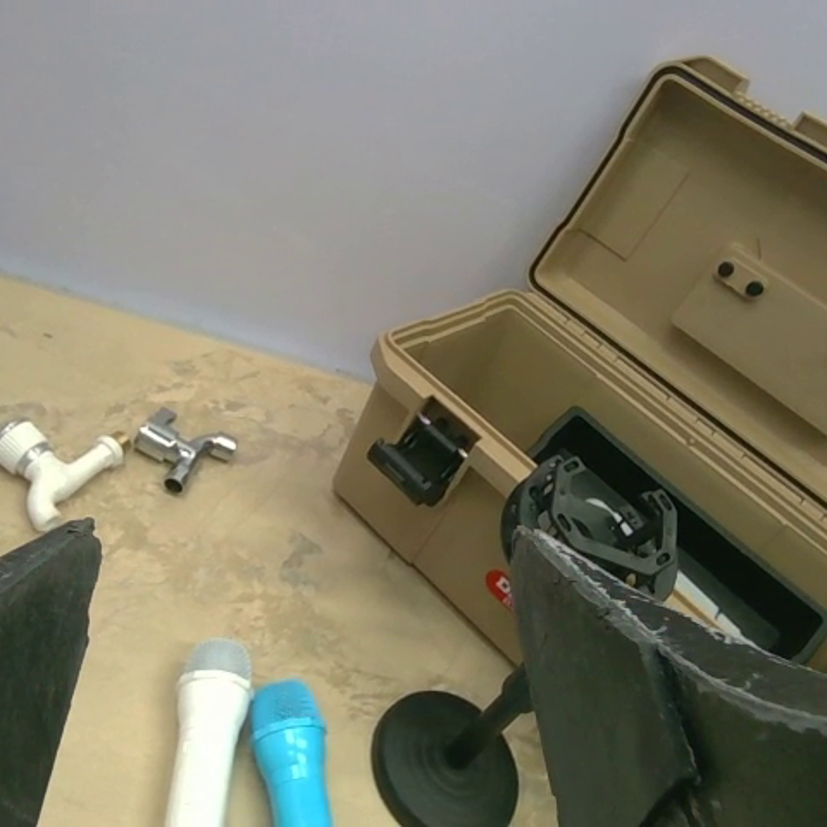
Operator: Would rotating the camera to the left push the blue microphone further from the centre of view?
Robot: no
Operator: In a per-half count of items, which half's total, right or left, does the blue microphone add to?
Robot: left
